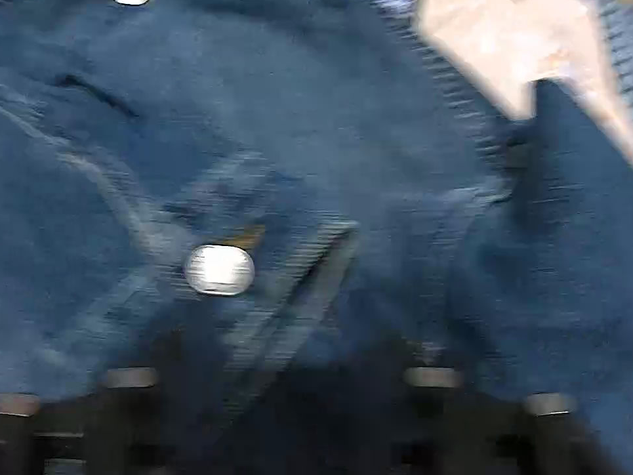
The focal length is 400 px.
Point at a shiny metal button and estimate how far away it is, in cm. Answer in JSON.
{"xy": [215, 268], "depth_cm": 13.3}
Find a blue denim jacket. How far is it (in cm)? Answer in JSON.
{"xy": [259, 108], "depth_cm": 18.3}
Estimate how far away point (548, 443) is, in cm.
5.1
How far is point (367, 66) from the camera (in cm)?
18.9
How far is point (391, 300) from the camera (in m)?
0.127
